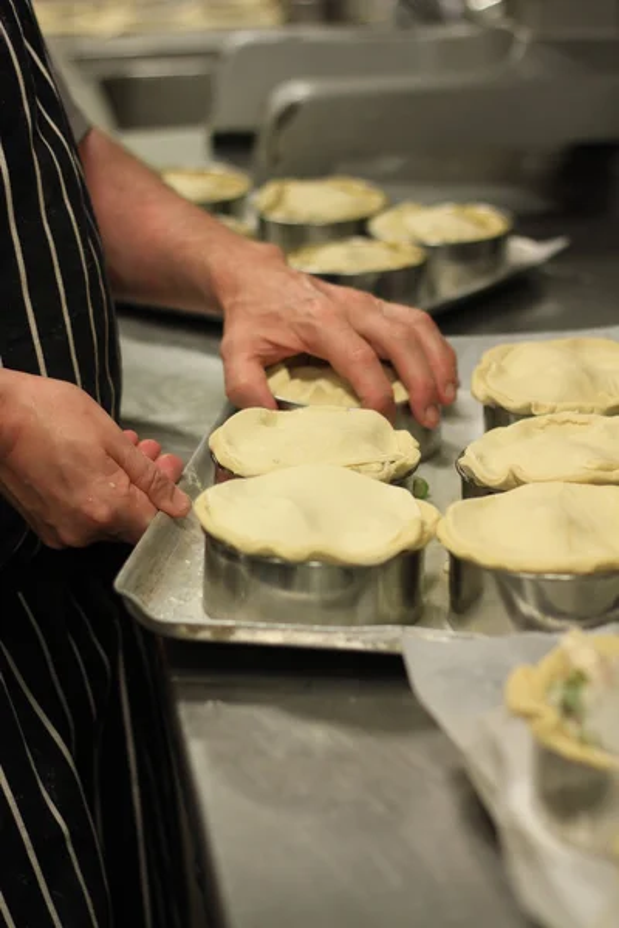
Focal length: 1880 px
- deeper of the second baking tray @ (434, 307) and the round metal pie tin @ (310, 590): The second baking tray.
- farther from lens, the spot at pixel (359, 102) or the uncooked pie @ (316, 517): The spot at pixel (359, 102).
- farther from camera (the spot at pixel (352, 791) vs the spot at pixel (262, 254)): The spot at pixel (262, 254).
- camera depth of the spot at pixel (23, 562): 1018 millimeters.
